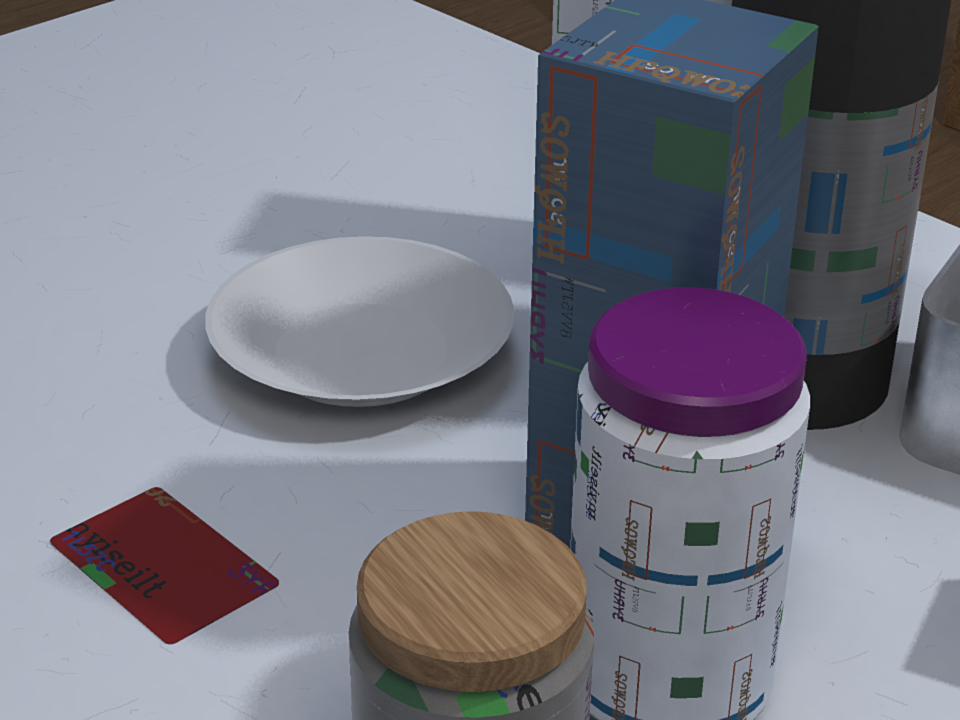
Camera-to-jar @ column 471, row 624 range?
50.9 cm
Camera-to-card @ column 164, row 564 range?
71.9 cm
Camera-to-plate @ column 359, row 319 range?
86.9 cm
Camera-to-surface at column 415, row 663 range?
50.4 cm
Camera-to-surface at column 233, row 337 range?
83.1 cm
